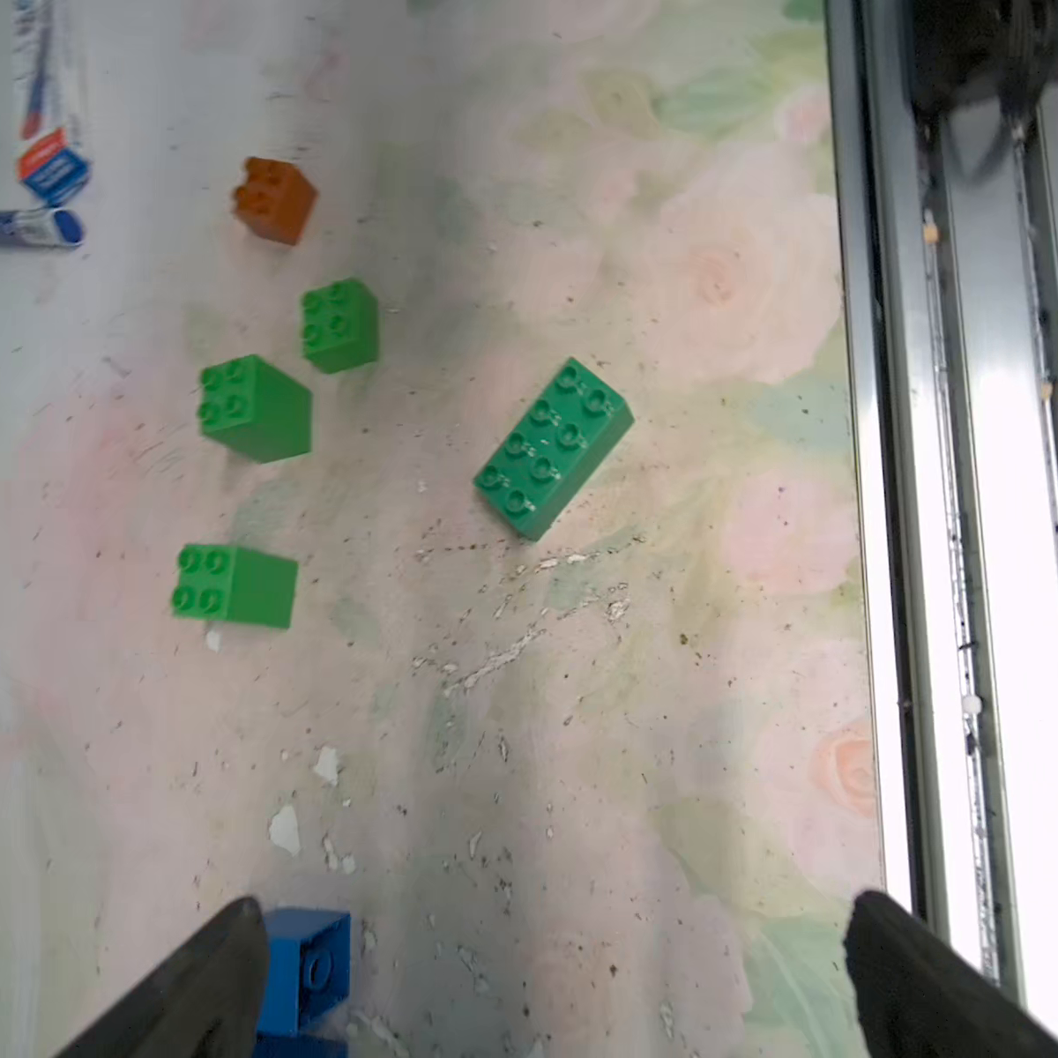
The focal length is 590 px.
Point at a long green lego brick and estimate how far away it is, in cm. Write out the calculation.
Pixel: (578, 420)
Edge pixels: (501, 515), (604, 385)
Span in the image = √((604 − 501)² + (515 − 385)²) = 166 px
Real span ≈ 6.2 cm
Depth = focal length × real span / span in the image = 590 × 6.2 / 166 = 22.0 cm
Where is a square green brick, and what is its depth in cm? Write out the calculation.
Pixel: (338, 336)
Edge pixels: (303, 327), (377, 325)
Span in the image = √((377 − 303)² + (327 − 325)²) = 74 px
Real span ≈ 3.5 cm
Depth = focal length × real span / span in the image = 590 × 3.5 / 74 = 27.9 cm
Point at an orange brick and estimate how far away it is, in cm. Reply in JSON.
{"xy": [272, 200], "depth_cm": 30.4}
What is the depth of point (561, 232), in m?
0.272
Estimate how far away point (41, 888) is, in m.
0.315
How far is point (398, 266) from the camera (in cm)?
29.9
